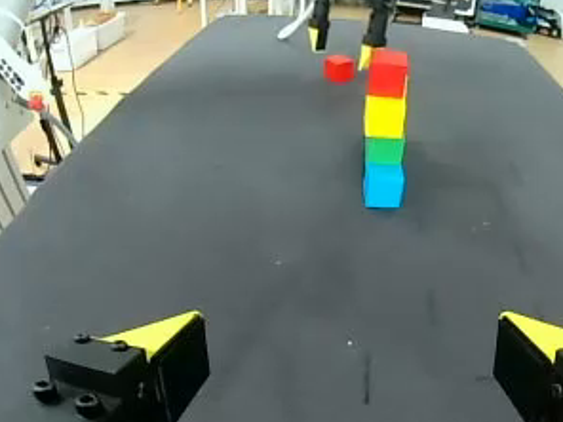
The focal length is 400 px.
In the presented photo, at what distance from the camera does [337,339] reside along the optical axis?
24.6cm

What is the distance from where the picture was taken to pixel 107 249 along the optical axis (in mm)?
315

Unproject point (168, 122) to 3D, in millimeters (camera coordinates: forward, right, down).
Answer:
(466, -140, -103)

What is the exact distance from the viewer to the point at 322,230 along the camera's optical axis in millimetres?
320

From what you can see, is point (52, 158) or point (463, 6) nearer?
point (52, 158)

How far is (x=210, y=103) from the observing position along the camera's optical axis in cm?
49.7

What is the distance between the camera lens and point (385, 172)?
32.3cm

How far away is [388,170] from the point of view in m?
0.324

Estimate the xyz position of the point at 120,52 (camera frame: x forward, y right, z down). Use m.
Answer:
(3.129, -1.462, -1.321)

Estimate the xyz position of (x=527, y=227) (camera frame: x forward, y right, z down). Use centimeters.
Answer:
(30.3, 21.1, 1.7)

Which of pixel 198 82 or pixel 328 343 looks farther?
pixel 198 82

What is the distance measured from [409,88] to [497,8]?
3666mm

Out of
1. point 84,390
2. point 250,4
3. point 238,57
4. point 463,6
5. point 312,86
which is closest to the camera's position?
point 84,390

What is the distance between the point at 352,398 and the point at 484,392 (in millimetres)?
80

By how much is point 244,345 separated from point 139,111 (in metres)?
0.362

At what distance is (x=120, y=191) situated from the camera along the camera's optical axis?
1.219ft

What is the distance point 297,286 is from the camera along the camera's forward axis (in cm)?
28.1

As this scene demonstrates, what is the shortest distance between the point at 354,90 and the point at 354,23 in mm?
339

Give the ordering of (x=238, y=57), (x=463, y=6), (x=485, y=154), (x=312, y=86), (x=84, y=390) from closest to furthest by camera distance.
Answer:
(x=84, y=390) → (x=485, y=154) → (x=312, y=86) → (x=238, y=57) → (x=463, y=6)

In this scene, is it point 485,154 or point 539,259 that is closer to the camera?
point 539,259

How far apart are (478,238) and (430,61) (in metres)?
0.411

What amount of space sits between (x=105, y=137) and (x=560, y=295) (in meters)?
0.491

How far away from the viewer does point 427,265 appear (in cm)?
28.5
